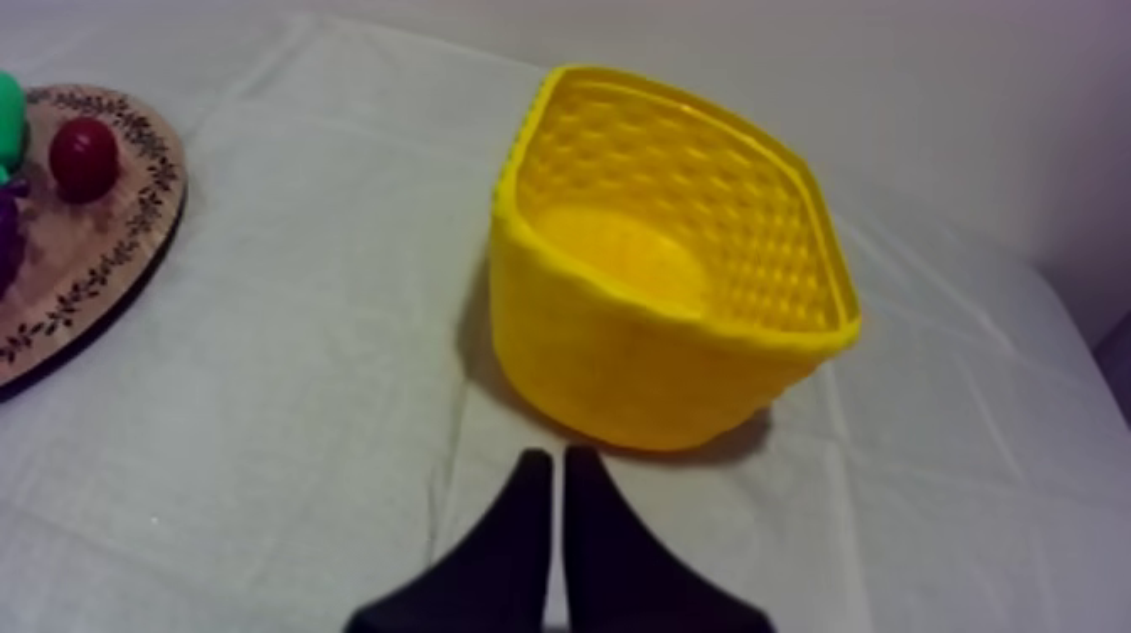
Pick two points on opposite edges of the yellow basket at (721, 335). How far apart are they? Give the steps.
Actual size ≈ 15.9 cm
Edges: (495, 203), (838, 350)
Size in pixels = sqrt((838 - 495)^2 + (350 - 203)^2) = 373 px
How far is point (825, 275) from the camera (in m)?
0.333
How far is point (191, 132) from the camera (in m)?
0.389
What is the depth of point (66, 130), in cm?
29.3
